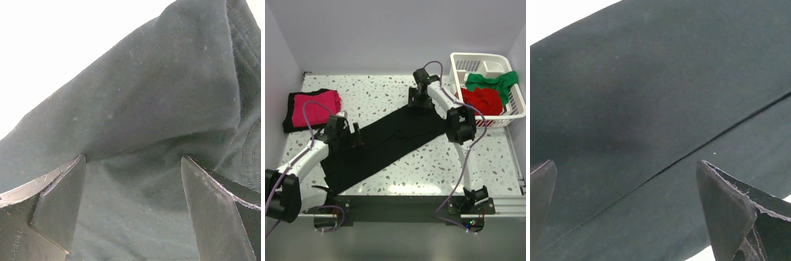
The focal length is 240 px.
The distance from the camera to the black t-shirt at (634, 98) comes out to 18.7 cm.
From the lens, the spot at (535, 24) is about 14.6 cm away.
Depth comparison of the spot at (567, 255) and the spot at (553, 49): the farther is the spot at (567, 255).
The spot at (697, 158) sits 22.8 cm from the camera.
